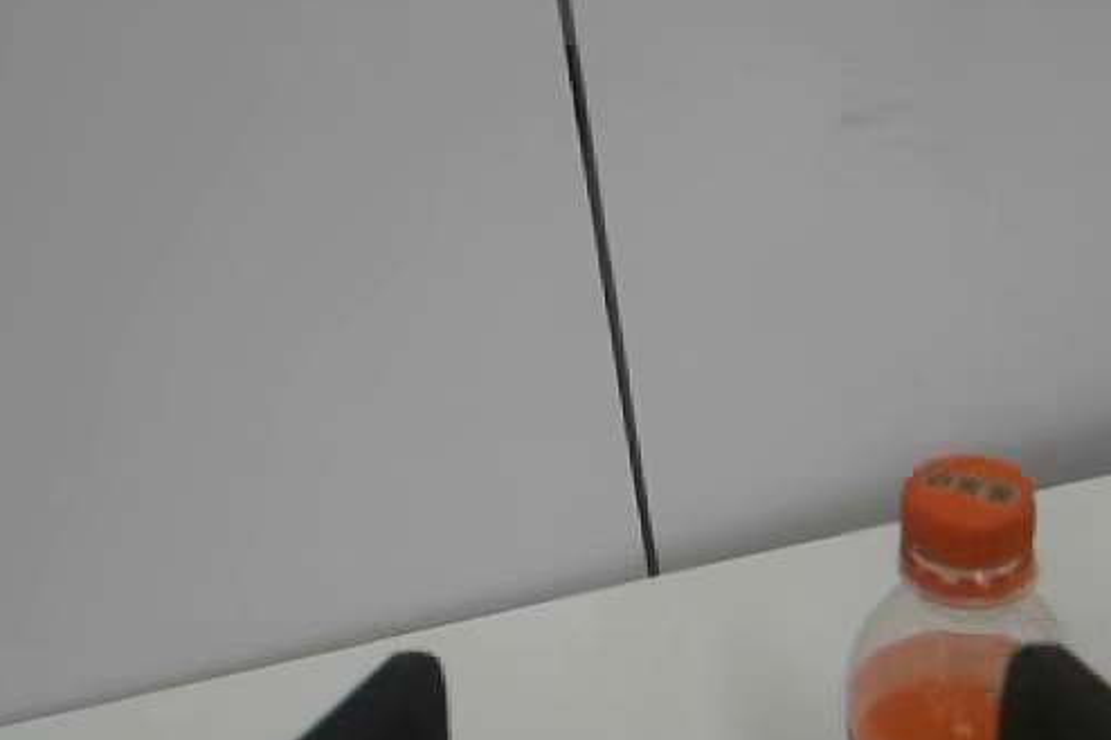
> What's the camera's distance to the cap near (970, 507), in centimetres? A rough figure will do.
Close to 24 cm.
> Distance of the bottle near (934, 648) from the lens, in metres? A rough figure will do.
0.26 m or so.
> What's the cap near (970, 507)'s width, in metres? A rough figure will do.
roughly 0.03 m
